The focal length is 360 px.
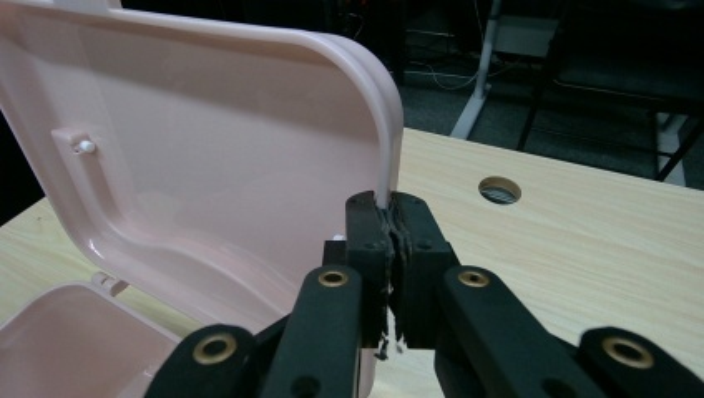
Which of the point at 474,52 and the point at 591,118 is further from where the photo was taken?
the point at 474,52

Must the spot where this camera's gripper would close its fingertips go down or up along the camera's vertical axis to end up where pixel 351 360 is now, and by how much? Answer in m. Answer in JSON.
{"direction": "down", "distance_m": 0.017}

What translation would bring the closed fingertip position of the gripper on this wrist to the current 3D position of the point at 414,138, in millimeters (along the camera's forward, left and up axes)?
(410, -82, 93)

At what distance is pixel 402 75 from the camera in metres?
1.618

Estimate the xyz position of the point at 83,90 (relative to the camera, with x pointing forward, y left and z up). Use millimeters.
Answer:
(197, 147, 60)

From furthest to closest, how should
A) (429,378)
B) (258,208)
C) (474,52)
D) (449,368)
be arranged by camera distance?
(474,52) > (429,378) > (258,208) > (449,368)

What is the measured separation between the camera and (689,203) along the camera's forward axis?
0.406 meters

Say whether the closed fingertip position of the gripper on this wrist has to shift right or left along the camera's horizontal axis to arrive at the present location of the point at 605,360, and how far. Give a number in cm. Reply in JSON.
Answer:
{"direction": "right", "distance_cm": 2.9}

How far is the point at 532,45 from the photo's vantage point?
1.429 meters

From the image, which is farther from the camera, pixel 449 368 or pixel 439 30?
pixel 439 30

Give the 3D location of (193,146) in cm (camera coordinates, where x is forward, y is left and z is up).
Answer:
(18.5, 8.1, 2.7)

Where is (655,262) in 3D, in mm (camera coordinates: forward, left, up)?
(356, -302, -64)

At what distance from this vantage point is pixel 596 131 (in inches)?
58.70

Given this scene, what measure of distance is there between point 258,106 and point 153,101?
6.6 centimetres

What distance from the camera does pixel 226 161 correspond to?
179mm

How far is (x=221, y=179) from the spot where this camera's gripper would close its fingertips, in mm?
107

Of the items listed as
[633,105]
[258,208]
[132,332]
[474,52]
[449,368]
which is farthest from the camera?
[474,52]

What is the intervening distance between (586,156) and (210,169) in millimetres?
1561

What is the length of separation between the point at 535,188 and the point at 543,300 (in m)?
0.156

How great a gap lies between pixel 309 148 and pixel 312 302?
3.84 inches

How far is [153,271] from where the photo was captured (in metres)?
0.225

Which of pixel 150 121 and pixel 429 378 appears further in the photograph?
pixel 429 378

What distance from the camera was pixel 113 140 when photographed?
208 millimetres

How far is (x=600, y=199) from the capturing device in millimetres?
418

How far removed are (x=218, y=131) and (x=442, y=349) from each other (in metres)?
0.144

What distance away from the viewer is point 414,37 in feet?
6.950

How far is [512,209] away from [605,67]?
90.4 cm
